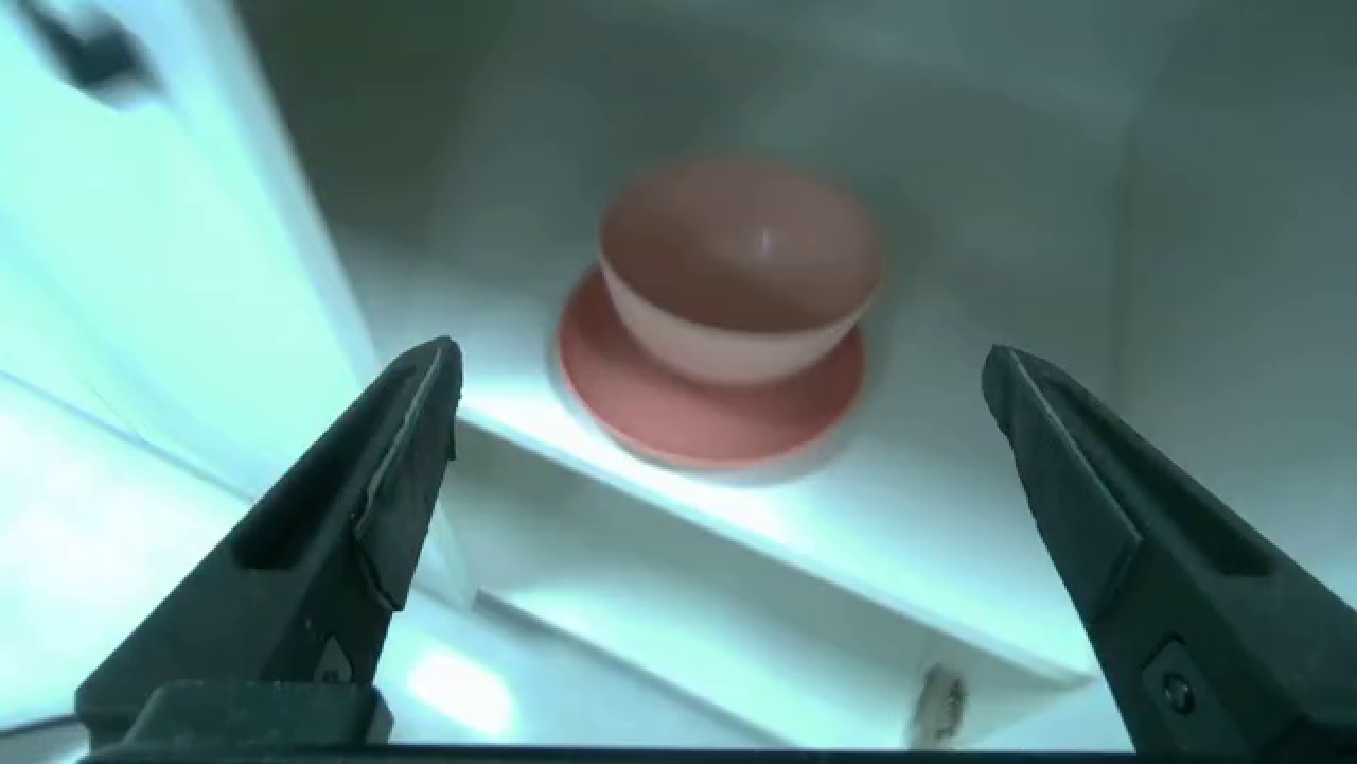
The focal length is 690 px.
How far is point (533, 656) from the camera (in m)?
0.699
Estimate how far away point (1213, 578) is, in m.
0.076
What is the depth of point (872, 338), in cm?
44.8
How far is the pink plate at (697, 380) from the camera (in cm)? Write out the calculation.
Actual span ~ 16.5 cm
Edges: (559, 350), (845, 413)
Span in pixels = sqrt((845 - 559)**2 + (413 - 350)**2) = 293 px
Distance from the camera = focal length * actual span / span in pixels = 690 * 16.5 / 293 = 38.9 cm
